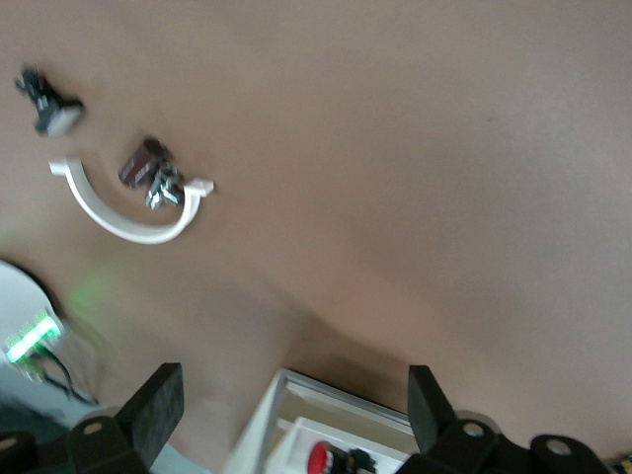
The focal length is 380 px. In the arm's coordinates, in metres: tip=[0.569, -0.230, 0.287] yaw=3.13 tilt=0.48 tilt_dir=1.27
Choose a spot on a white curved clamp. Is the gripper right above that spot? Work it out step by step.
White curved clamp: at (198, 188)
Spot straight below the gripper: (347, 160)
Offset right in the picture ≈ -0.169 m
Offset up in the picture ≈ -0.034 m
Picture right, in the arm's axes = (cos(yaw), sin(yaw)) = (cos(3.13), sin(3.13)) = (-1.000, 0.012)
Picture up, in the arm's axes = (-sin(yaw), cos(yaw)) = (-0.012, -1.000)
Move = offset right * picture right + offset up * picture up = -0.169 * (-1.000, 0.012) + (-0.034) * (-0.012, -1.000) = (0.169, 0.032) m
Target = tip + move = (0.569, -0.230) + (0.169, 0.032) = (0.738, -0.198) m
Length of the move = sqrt(0.169^2 + 0.032^2) = 0.172 m
Lined up (within 0.02 m)? 0.172 >= 0.02, so no
